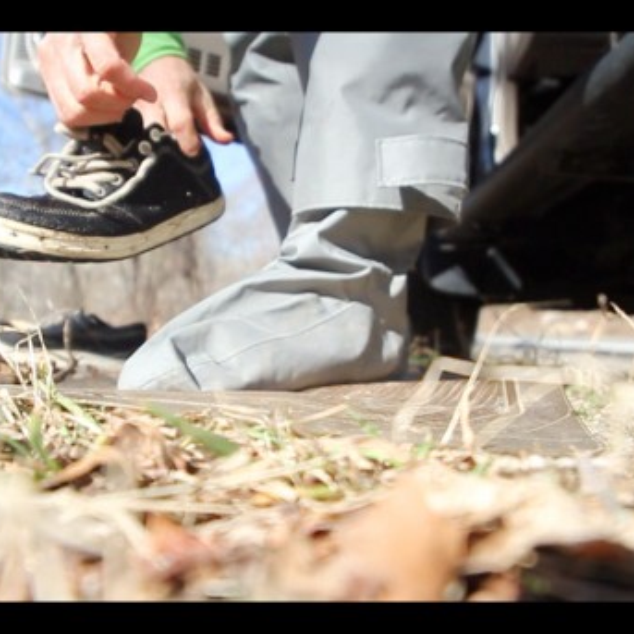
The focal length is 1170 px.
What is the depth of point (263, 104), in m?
1.590
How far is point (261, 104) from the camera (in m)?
1.593
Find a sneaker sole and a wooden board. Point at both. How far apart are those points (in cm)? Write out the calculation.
Sneaker sole: pixel (73, 243), depth: about 130.4 cm
Wooden board: pixel (390, 411), depth: about 109.0 cm
Offset in the image plane: about 37.0 cm
Depth offset = 130.4 - 109.0 = 21.4 cm
Straight-line distance = sqrt(offset in the image plane^2 + depth offset^2) = sqrt(37.0^2 + 21.4^2) = 42.7 cm
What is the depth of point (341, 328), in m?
1.252
